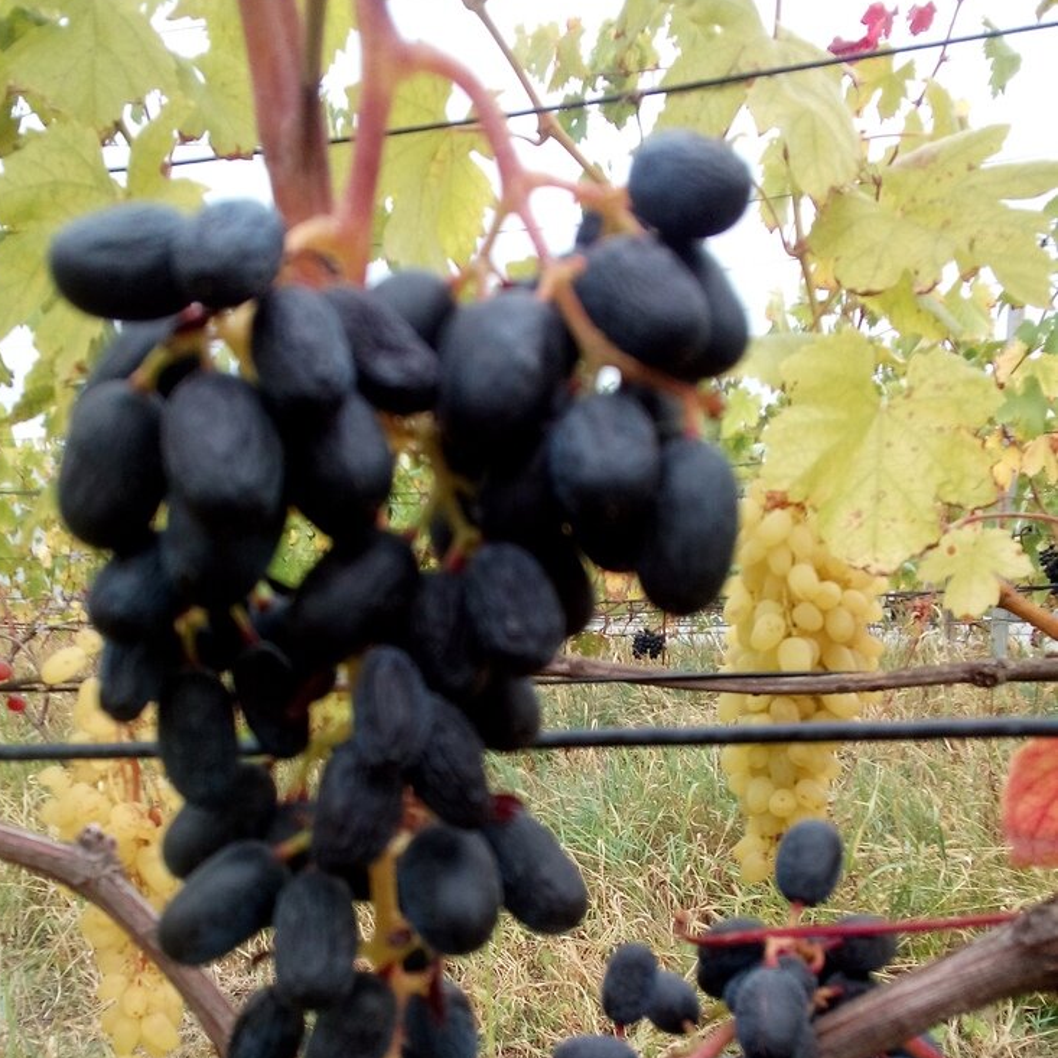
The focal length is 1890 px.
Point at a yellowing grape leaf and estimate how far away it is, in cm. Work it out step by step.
Pixel: (879, 443)
Edge pixels: (783, 365), (973, 505)
Size in pixels = √((973 - 783)² + (505 - 365)²) = 236 px
True size ≈ 8.6 cm
Distance = focal length · true size / size in pixels = 1890 · 8.6 / 236 = 68.9 cm
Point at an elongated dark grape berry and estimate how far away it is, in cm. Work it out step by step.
Pixel: (690, 529)
Edge pixels: (679, 614), (702, 440)
Size in pixels = √((702 - 679)² + (614 - 440)²) = 176 px
True size ≈ 3.2 cm
Distance = focal length · true size / size in pixels = 1890 · 3.2 / 176 = 34.4 cm
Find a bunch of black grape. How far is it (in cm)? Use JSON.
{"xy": [387, 645], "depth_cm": 36.3}
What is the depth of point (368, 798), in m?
0.361
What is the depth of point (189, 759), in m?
0.374
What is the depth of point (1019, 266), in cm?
68.6
